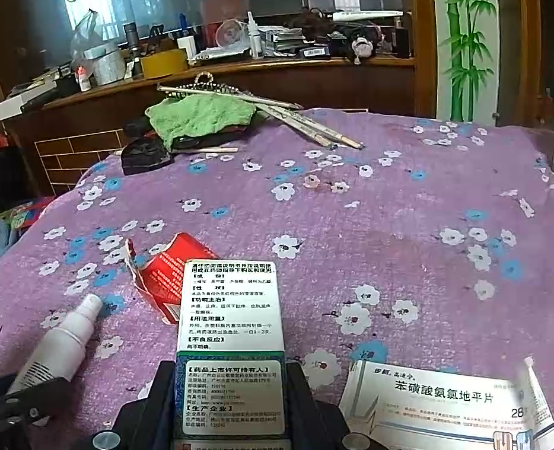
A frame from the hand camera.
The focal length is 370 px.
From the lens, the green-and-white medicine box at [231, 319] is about 0.116 m away.
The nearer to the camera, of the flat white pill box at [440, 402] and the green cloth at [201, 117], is the flat white pill box.
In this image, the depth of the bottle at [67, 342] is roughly 0.187 m.
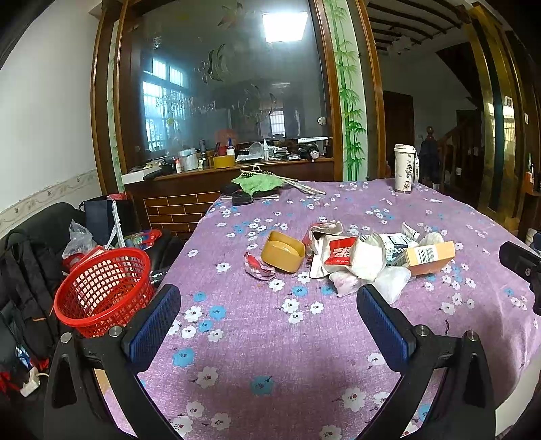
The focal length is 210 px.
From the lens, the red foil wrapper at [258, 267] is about 0.295 m away.
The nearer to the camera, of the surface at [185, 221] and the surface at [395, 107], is the surface at [185, 221].
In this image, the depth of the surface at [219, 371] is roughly 0.171 m.
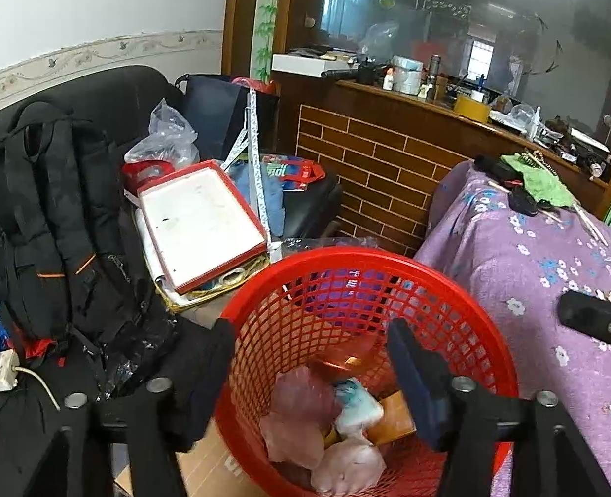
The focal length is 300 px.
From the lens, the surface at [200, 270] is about 0.554 m away.
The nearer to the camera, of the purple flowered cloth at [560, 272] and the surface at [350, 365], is the surface at [350, 365].
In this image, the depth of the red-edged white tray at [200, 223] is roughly 0.623 m.
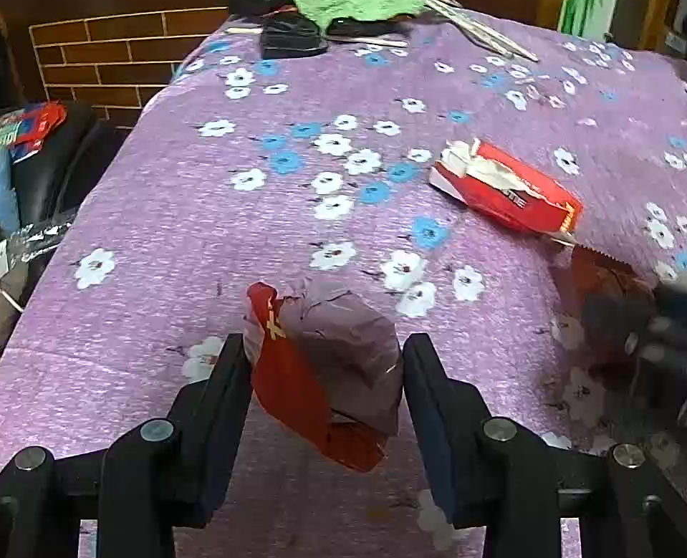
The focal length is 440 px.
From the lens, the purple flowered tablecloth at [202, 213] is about 0.227 m away.
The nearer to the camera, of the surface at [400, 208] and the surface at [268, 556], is the surface at [268, 556].
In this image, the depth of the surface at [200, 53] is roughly 0.380 m.
